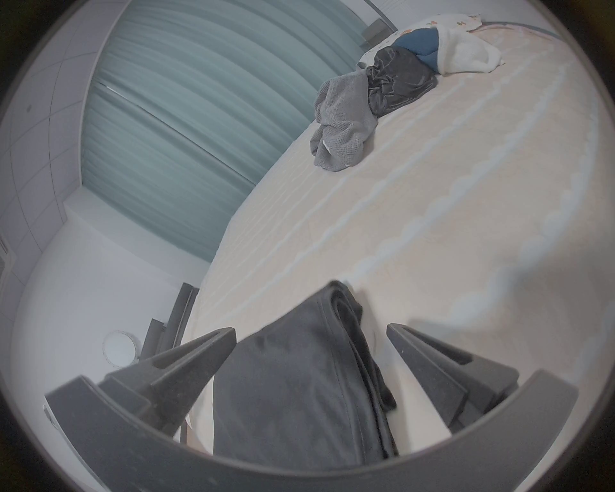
Which is closer: the spot at pixel x=213, y=171, the spot at pixel x=266, y=208? The spot at pixel x=266, y=208.
Which is closer: the spot at pixel x=218, y=115, the spot at pixel x=320, y=134? The spot at pixel x=320, y=134.
Which is closer: the spot at pixel x=414, y=299, the spot at pixel x=230, y=139? The spot at pixel x=414, y=299.
How far does the camera sit from the spot at pixel x=164, y=271? 184.3 centimeters.
Say how far the spot at pixel x=414, y=299 is from the spot at pixel x=266, y=208. 53.3 centimeters.
From the spot at pixel x=320, y=134, how far is the spot at pixel x=218, y=115? 130.5 centimeters.
what is distance between the spot at pixel x=164, y=271 and the spot at pixel x=230, y=139 193.9 centimeters.
